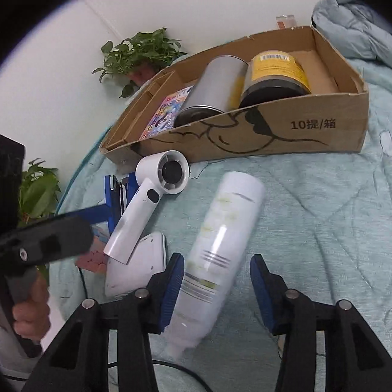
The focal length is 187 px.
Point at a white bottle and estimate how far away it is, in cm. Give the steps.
Position in the image: (221, 240)
Edges: (188, 255), (236, 276)
Span in pixels = √((236 − 188)² + (276 − 255)²) = 52 px
Physical span ≈ 4.5 cm
Distance from the camera = focal length × physical span / span in pixels = 187 × 4.5 / 52 = 16.2 cm
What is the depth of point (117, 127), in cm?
36.8
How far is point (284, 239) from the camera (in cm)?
15.7
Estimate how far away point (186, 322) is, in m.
0.13
